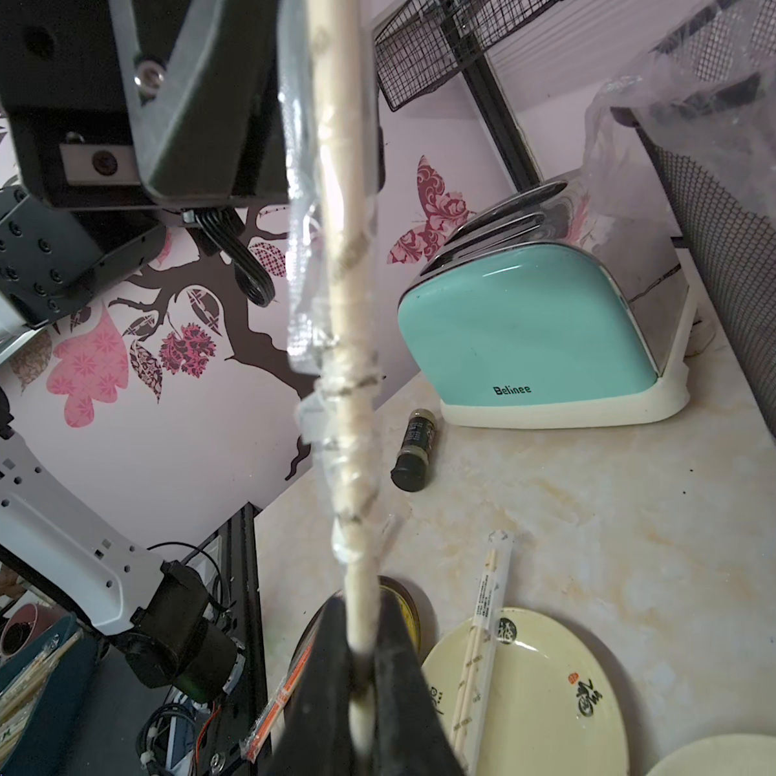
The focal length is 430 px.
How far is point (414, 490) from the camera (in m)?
0.537
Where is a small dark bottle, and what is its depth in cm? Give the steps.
Position in the image: (410, 470)
Endpoints: (404, 490), (431, 412)
Apparent span = √((431 − 404)² + (490 − 412)²) = 83 px
Physical span ≈ 11.1 cm
Distance = focal length × physical span / apparent span = 430 × 11.1 / 83 = 57.5 cm
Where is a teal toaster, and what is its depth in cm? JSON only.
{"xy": [544, 316], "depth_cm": 39.1}
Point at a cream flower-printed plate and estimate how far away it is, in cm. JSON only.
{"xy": [553, 729], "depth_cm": 28.3}
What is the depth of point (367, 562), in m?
0.077
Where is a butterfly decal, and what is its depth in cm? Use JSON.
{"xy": [445, 208], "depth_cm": 77.7}
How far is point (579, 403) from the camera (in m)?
0.425
